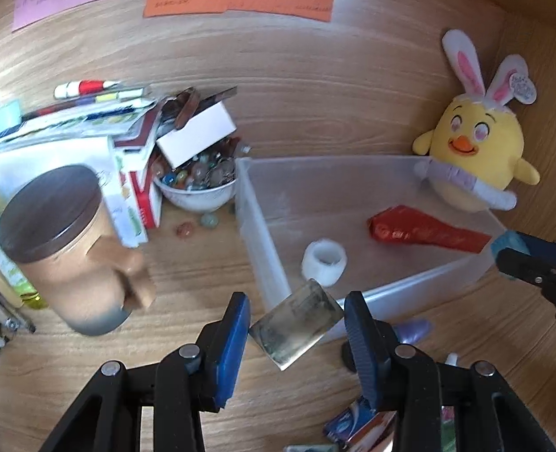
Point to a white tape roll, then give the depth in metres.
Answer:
(324, 261), 0.242 metres

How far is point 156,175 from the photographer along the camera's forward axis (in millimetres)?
251

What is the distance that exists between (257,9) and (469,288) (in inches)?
15.42

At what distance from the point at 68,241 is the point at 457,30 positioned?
1.589 feet

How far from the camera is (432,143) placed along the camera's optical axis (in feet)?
1.185

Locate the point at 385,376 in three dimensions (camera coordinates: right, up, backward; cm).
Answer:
(3.1, -4.4, -6.7)

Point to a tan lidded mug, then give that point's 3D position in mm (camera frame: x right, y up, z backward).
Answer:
[71, 250], at (-121, -13, -126)

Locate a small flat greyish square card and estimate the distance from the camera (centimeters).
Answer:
(296, 328), 11.1 centimeters

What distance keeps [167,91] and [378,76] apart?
0.270 metres

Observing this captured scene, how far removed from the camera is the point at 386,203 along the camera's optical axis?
34.1 cm

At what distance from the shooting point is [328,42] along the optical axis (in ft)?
0.888

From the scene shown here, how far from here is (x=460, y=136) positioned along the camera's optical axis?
0.987 feet

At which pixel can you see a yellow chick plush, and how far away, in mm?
(476,143), 282 mm

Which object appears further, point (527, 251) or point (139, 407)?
point (527, 251)

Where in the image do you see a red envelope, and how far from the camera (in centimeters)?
(423, 231), 24.7 centimeters

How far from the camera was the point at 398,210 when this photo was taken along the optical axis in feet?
0.936

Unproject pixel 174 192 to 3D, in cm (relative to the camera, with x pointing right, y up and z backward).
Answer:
(-9.9, 3.2, -24.8)

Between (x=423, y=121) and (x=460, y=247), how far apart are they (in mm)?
272

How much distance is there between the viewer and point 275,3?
8.85 inches

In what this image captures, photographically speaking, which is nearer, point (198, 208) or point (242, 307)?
point (242, 307)

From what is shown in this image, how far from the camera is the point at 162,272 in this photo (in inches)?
9.43

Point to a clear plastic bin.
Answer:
(263, 250)

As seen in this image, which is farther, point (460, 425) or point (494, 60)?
point (494, 60)
